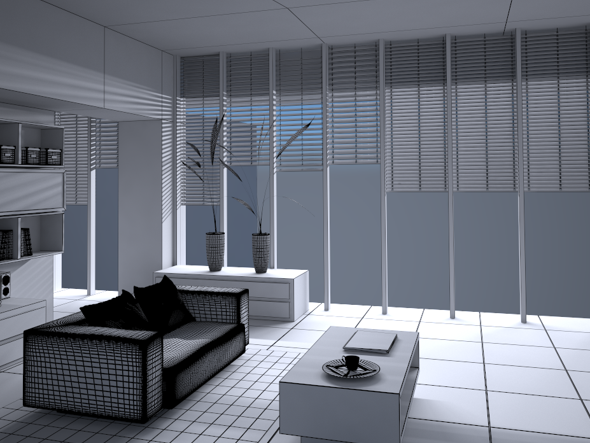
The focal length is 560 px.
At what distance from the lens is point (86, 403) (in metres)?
3.54

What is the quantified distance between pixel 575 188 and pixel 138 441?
476cm

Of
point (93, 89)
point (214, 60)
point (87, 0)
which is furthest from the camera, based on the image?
point (214, 60)

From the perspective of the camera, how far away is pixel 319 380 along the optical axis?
125 inches

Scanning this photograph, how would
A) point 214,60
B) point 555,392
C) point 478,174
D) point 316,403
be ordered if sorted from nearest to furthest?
point 316,403 → point 555,392 → point 478,174 → point 214,60

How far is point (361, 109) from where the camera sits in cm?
633

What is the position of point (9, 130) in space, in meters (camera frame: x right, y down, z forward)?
(-2.56, -0.81, 5.00)

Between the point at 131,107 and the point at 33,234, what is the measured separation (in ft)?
5.40

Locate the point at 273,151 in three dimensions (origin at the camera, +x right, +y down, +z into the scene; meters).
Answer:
(-0.25, -0.83, 6.55)

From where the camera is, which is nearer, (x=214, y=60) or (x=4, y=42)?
(x=4, y=42)

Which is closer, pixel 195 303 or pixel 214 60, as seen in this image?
pixel 195 303

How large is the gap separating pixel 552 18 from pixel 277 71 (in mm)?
3030

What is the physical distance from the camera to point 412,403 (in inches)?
152

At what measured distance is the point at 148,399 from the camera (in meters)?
3.45

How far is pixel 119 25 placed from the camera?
5.48 m

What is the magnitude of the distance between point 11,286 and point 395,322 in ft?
12.4

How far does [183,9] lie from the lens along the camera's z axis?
497cm

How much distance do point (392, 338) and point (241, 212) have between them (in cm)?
1526

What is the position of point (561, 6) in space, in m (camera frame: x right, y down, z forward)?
(2.44, -1.96, 4.95)

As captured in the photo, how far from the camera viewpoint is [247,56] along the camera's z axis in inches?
263

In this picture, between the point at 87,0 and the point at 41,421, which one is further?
the point at 87,0

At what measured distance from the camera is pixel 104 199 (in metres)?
13.5

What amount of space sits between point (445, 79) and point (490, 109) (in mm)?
576
